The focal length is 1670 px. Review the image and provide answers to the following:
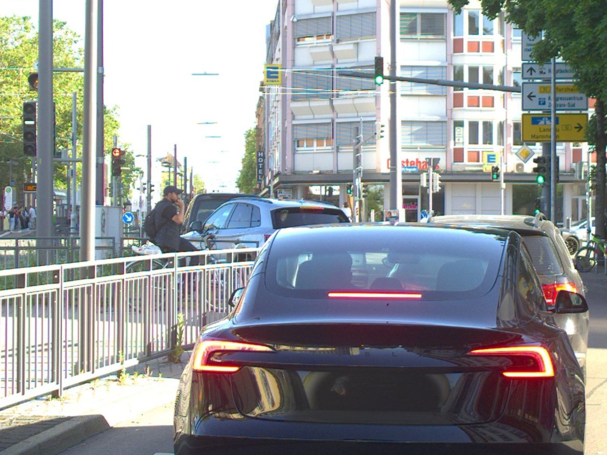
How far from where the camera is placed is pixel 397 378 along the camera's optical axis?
6.84 meters

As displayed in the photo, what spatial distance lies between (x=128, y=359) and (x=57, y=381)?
4.72 ft

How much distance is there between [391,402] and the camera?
22.4 feet

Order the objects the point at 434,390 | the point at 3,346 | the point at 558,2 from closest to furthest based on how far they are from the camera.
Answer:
the point at 434,390 < the point at 3,346 < the point at 558,2

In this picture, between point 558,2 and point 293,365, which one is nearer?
point 293,365

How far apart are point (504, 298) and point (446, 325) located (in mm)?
445

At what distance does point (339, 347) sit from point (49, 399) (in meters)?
5.12

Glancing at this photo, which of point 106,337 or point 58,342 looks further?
point 106,337

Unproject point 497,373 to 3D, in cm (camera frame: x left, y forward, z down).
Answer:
(-79, 677, 59)

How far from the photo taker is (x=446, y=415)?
6747mm

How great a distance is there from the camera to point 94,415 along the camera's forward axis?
1122cm

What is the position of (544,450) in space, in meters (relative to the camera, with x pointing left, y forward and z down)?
(-0.99, 6.85, 0.91)

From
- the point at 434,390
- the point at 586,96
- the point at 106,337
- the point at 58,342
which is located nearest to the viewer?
the point at 434,390

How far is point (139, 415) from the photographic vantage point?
11656mm

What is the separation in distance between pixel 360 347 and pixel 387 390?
0.21m

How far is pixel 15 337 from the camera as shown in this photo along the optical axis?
1065cm

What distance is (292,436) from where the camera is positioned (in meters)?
6.86

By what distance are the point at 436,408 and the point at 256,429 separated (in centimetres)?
76

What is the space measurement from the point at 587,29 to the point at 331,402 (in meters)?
28.2

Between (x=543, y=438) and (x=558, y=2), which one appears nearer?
(x=543, y=438)

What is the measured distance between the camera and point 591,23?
34.2 meters

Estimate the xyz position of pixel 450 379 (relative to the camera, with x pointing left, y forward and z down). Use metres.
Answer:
(-0.60, 6.89, 0.62)

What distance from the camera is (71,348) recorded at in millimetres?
11727
